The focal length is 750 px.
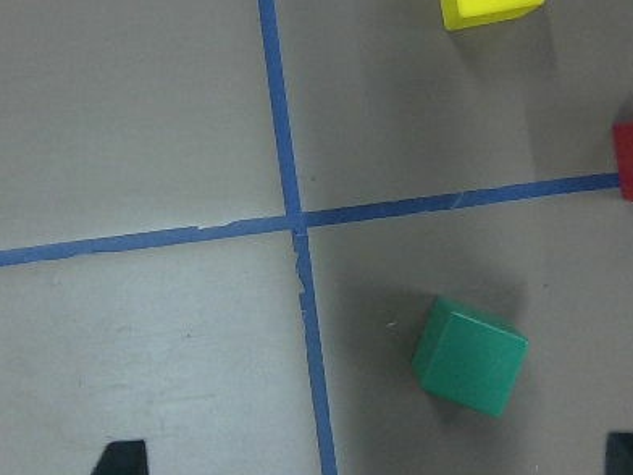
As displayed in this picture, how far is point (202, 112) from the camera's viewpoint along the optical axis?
1.519ft

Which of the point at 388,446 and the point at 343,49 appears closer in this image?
the point at 343,49

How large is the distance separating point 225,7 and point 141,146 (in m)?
0.101

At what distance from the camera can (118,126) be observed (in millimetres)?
463

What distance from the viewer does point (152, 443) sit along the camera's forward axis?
489 mm

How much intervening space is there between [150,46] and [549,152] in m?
0.259

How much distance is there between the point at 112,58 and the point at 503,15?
23.8cm

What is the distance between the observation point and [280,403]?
19.17 inches

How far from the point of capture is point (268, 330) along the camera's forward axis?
1.578 feet

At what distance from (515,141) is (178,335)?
0.807 ft

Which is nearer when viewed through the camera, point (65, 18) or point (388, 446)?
point (65, 18)

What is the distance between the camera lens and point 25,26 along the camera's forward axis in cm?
45.5

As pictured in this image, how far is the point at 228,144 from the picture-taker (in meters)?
0.466

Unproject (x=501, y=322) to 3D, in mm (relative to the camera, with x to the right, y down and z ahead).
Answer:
(115, 52, 470)

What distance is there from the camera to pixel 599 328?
0.485 metres

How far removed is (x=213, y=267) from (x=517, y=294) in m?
0.193

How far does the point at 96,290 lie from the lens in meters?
0.476

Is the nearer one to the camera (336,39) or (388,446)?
(336,39)

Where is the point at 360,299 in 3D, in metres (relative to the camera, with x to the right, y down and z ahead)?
(0.028, 0.039, 0.479)

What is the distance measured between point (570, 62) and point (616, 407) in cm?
22.3

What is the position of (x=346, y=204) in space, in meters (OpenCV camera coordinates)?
(0.019, -0.021, 0.472)
